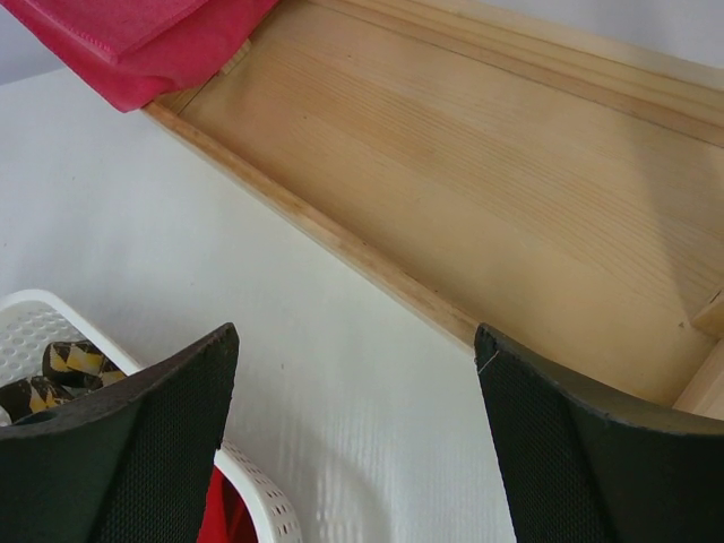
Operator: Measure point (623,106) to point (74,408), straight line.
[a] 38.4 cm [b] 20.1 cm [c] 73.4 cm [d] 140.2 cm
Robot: a
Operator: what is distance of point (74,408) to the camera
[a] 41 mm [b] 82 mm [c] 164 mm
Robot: b
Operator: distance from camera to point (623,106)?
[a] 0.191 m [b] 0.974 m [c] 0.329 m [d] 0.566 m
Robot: c
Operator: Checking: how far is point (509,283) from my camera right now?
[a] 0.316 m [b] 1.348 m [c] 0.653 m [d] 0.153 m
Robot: a
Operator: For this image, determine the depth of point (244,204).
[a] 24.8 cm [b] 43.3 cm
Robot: b
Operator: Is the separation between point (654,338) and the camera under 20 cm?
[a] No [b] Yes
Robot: a
